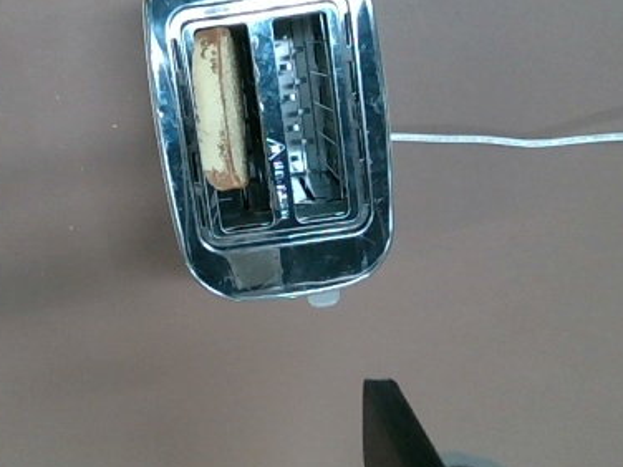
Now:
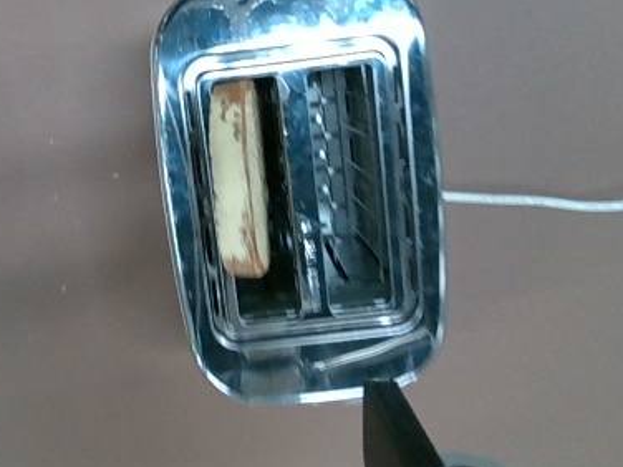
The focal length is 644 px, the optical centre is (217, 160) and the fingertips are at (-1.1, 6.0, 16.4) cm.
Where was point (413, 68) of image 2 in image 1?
[360, 14]
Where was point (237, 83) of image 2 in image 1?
[215, 29]
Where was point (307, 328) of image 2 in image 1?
[279, 235]
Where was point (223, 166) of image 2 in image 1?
[204, 95]
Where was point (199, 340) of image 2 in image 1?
[189, 247]
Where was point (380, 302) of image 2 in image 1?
[340, 214]
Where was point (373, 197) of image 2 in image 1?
[335, 130]
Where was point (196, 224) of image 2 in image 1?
[183, 149]
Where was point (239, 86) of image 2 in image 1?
[216, 31]
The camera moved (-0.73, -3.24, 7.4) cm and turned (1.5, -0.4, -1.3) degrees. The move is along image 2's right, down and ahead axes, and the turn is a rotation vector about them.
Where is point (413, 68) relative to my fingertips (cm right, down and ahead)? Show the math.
In image 1: (360, 14)
Lens distortion: small
With the camera's turn undone = (360, 14) rotated by (-1.5, 0.4, 1.3) degrees = (367, 35)
Shift in x = 367 - 413 = -46 px
Pixels from centre = 367 - 217 = 150 px
Depth = (focal length * move right - pixels from centre * move ahead) / shift = (644 * (-0.73) - 150 * 7.4) / (-46) = (-470.12 - 1110) / (-46) = -1580.12 / (-46) = 34.4 cm
Right of the camera = (x - centre x) * depth / focal length = (413 - 217) * 34.4 / 644 = 10.5 cm
Down from the camera = (y - centre y) * depth / focal length = (68 - 160) * 34.4 / 644 = -4.9 cm
From the fingertips = (right, down, depth) - fingertips = (10.5, -4.9, 34.4) - (-1.1, 6.0, 16.4) = (11.6, -10.9, 18.0) cm
Between the fingers? no
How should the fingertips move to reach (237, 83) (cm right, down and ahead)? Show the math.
In image 1: (215, 29)
Lens distortion: small
With the camera's turn undone = (215, 29) rotated by (-1.5, 0.4, 1.3) degrees = (222, 47)
Shift in y = 47 - 83 = -36 px
Pixels from centre = 47 - 160 = -113 px
Depth = (focal length * move down - pixels from centre * move ahead) / shift = (644 * (-3.24) - (-113) * 7.4) / (-36) = (-2086.56 - (-836.2)) / (-36) = -1250.36 / (-36) = 34.7 cm
Right of the camera = (x - centre x) * depth / focal length = (237 - 217) * 34.7 / 644 = 1.1 cm
Down from the camera = (y - centre y) * depth / focal length = (83 - 160) * 34.7 / 644 = -4.1 cm
From the fingertips = (right, down, depth) - fingertips = (1.1, -4.1, 34.7) - (-1.1, 6.0, 16.4) = (2.2, -10.1, 18.3) cm
Between the fingers? no
